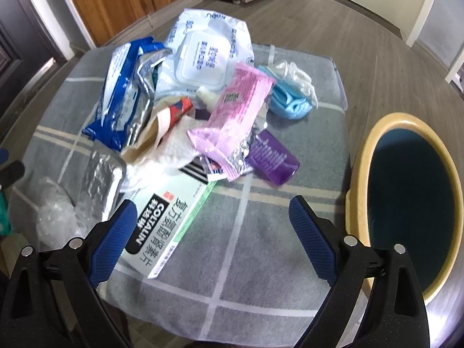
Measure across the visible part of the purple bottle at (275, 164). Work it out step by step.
Actual span ≈ 4.8 cm
Edges: (252, 142), (290, 178)
Span in pixels = √((290 − 252)² + (178 − 142)²) = 52 px
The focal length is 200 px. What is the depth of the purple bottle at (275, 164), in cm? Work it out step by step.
Depth = focal length × actual span ÷ span in pixels = 200 × 4.8 ÷ 52 = 18.5 cm
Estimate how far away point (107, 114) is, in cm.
22.3
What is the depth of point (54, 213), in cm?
15.5
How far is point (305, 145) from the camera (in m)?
0.210
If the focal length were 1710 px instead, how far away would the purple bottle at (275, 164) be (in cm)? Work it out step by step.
Depth = focal length × actual span ÷ span in pixels = 1710 × 4.8 ÷ 52 = 157.8 cm
